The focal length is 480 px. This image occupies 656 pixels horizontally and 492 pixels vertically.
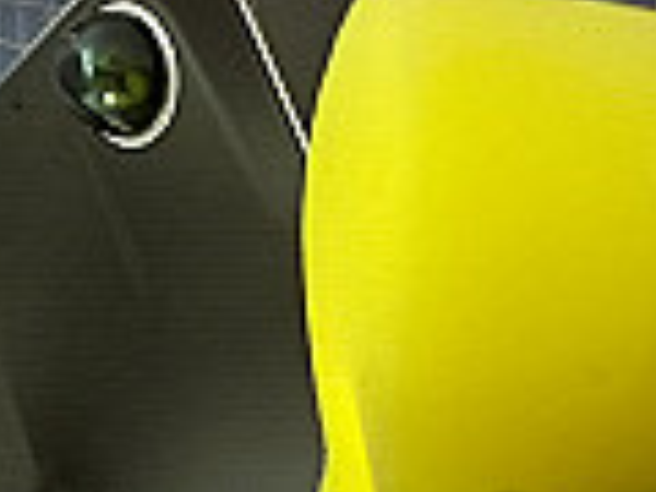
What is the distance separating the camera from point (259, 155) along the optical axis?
16.3 cm

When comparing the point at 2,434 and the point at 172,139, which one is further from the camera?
the point at 2,434

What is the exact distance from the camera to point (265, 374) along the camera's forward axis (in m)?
0.18

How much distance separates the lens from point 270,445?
0.594 feet

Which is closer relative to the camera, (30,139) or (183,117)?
(183,117)

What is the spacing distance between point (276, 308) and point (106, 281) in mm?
88

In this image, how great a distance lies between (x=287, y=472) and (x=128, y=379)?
0.275ft

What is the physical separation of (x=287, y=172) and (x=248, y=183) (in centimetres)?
1.6

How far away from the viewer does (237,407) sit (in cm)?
18.5

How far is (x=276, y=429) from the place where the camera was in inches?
7.01

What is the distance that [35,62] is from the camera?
0.22m

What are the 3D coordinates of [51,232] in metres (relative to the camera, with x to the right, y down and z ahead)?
(-0.125, -0.006, 0.226)

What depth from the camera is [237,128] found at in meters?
0.17

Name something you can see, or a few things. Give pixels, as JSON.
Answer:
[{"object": "bright yellow soft sponge", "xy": [571, 270]}]

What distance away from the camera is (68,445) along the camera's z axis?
0.805 feet

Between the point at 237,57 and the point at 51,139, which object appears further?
the point at 51,139

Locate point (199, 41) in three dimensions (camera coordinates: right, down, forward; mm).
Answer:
(-43, -70, 167)

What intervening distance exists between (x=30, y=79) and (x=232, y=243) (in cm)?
13.0
